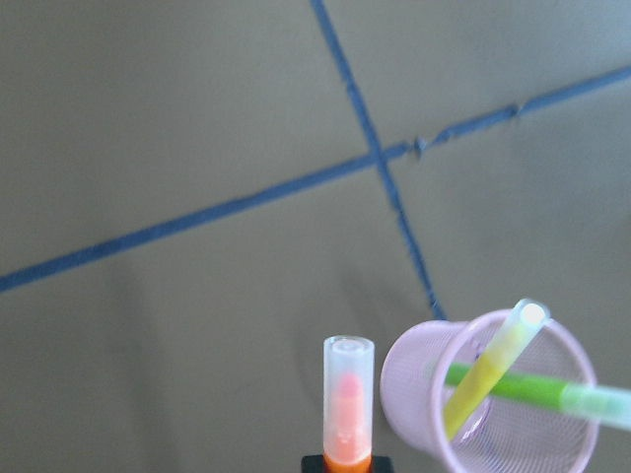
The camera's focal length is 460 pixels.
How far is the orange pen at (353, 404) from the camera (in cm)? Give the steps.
True span ≈ 1.4 cm
Edge pixels: (324, 404), (372, 405)
Span in pixels = sqrt((372 - 324)^2 + (405 - 404)^2) = 48 px
Depth = focal length * true span / span in pixels = 460 * 1.4 / 48 = 13.4 cm
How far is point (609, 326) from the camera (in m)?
0.347
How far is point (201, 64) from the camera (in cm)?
33.6
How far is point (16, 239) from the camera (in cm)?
29.5
